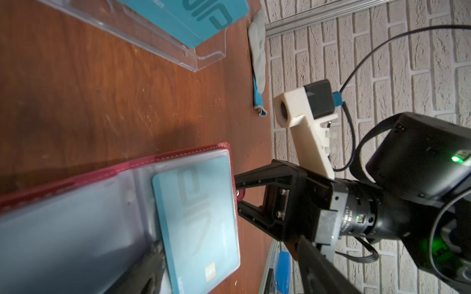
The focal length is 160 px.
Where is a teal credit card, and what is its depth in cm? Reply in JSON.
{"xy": [195, 216], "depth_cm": 9.9}
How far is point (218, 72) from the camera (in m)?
0.20
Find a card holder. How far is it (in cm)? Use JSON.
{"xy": [115, 167], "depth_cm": 7.9}
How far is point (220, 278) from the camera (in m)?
0.11
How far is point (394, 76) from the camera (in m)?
0.52
